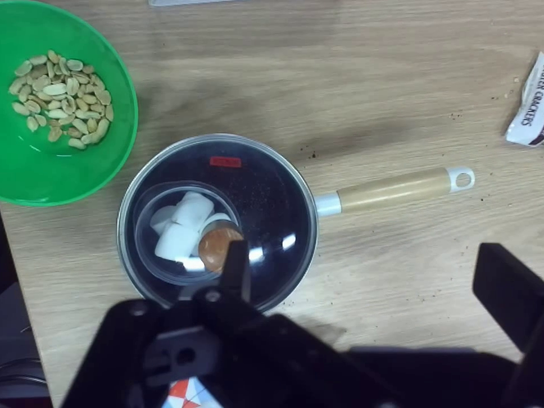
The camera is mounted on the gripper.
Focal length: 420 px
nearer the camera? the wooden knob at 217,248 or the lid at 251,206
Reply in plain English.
Comparing how far the wooden knob at 217,248 and the lid at 251,206 are from the camera, the nearer is the wooden knob.
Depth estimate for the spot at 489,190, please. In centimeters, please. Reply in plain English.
The spot at 489,190 sits 47.1 centimeters from the camera.
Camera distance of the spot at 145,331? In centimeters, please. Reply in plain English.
The z-distance from the camera to the spot at 145,331 is 10.0 centimeters.
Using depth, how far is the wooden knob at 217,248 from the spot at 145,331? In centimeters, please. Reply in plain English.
A string stretched from the wooden knob at 217,248 to the spot at 145,331 would measure 19.1 centimeters.
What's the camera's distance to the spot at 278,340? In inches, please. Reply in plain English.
From where the picture was taken, the spot at 278,340 is about 3.5 inches away.
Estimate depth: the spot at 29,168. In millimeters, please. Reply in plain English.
The camera is separated from the spot at 29,168 by 371 millimeters.
